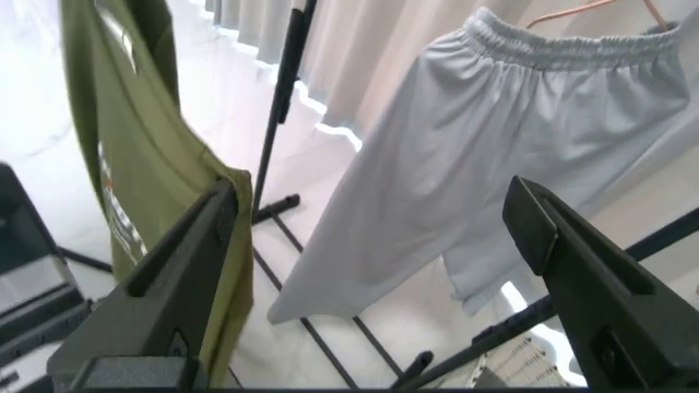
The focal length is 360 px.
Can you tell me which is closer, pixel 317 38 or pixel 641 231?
pixel 641 231

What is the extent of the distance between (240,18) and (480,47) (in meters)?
1.759

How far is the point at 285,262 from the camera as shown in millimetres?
1185

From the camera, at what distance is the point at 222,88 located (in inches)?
64.45

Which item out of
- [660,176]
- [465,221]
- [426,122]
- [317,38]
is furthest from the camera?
[317,38]

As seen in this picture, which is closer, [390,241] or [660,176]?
[390,241]

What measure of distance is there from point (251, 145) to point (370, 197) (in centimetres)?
103.8

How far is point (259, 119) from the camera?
1.588m

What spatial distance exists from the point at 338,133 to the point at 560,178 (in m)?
1.251

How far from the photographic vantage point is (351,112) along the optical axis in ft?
5.442

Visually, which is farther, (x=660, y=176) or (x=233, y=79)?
(x=233, y=79)

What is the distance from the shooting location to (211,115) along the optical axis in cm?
150.9

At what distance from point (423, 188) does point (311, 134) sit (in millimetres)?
1165

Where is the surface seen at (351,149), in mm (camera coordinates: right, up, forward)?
(14, 222, 1660)

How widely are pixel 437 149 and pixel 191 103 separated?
134.6 cm

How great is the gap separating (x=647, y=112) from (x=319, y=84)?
143.8 cm

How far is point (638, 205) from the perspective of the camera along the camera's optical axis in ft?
3.325

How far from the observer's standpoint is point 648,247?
50.8 cm

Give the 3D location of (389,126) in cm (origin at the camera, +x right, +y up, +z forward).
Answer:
(5.4, 9.2, 46.3)

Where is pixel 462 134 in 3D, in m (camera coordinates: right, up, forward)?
(0.154, 0.083, 0.475)

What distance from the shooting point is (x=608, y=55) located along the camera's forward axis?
41.8cm

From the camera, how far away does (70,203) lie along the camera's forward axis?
3.504ft

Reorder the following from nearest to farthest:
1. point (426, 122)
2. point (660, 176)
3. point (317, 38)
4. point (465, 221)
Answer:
point (426, 122) → point (465, 221) → point (660, 176) → point (317, 38)
